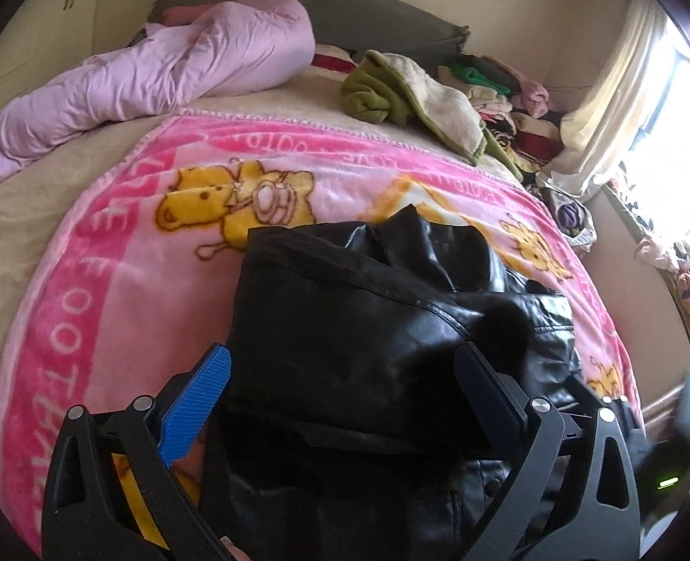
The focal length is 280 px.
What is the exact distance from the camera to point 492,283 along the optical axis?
316 millimetres

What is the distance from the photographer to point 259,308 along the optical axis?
19.5 cm

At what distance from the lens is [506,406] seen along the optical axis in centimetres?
6.8

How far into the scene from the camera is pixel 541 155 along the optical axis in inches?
52.49

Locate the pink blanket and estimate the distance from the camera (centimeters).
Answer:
(116, 298), 18.6 centimeters

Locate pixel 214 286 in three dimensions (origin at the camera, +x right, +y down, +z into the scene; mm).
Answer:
(-119, 6, 233)

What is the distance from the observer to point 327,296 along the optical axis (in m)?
0.211

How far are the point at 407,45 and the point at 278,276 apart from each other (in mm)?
1881

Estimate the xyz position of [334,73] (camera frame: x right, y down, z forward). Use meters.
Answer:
(-0.051, -1.034, 1.104)

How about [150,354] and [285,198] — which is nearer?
[150,354]

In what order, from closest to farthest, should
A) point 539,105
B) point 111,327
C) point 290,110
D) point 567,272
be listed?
1. point 111,327
2. point 567,272
3. point 290,110
4. point 539,105

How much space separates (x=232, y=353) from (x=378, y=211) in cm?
28.4

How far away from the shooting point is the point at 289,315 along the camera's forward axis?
0.194m

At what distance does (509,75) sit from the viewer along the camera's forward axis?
3.682 feet

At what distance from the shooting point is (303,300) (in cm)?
20.4

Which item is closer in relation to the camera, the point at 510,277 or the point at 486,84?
the point at 510,277

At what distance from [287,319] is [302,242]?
7.7 cm

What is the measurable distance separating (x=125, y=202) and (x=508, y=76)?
192.4cm
